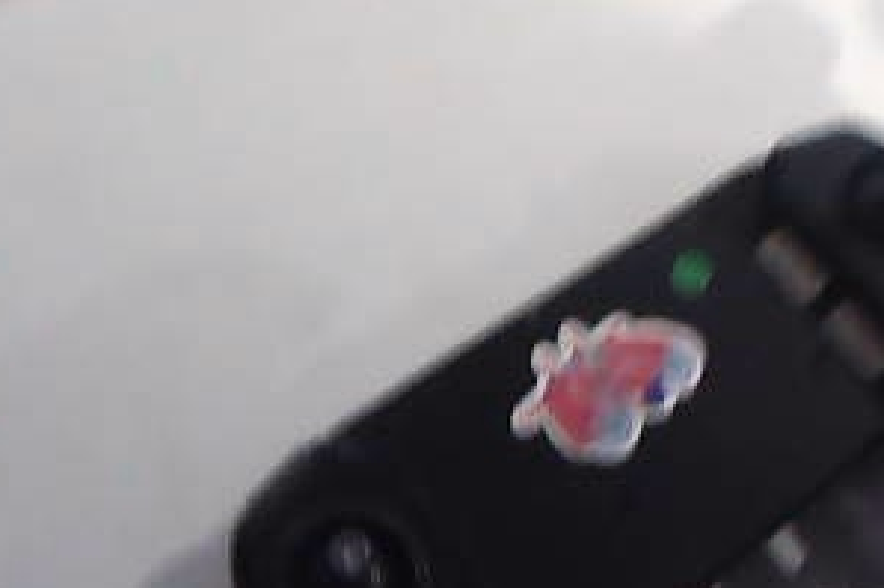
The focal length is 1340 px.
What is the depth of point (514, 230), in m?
0.377
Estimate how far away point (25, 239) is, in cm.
34.5
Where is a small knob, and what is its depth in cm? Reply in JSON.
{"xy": [360, 553], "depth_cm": 28.9}
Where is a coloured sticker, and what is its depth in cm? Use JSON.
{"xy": [612, 381], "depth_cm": 33.0}
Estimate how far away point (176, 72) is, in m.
0.377
